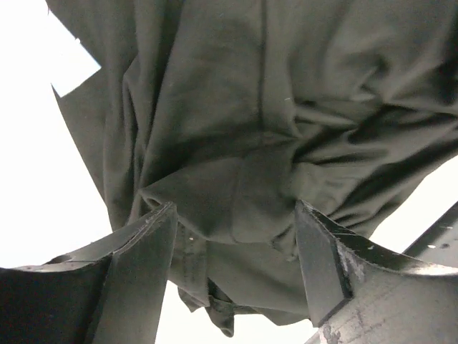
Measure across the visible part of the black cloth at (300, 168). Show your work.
Physical span ~ 24.5 cm
Edge pixels: (87, 168), (435, 168)
Span in pixels = 435 - 87 = 348 px
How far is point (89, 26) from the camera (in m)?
0.158
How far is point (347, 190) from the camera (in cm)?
20.0
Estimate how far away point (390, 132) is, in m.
0.179
